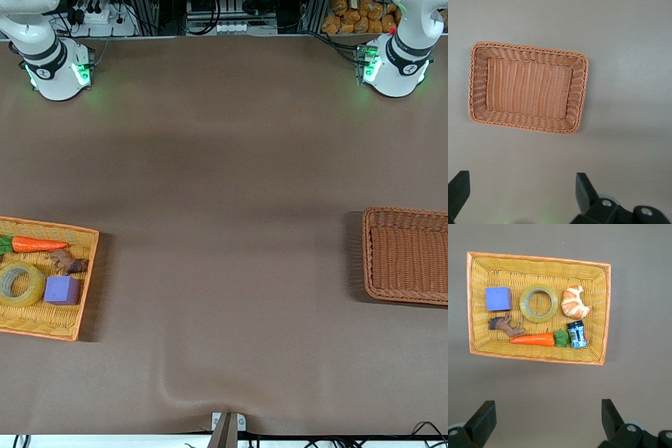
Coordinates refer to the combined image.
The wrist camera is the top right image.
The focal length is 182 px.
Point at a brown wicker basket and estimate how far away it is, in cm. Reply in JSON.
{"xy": [527, 48], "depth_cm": 51.4}
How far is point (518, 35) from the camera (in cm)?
56.4
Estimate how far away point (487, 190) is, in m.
0.66
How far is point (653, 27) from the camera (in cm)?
54.6
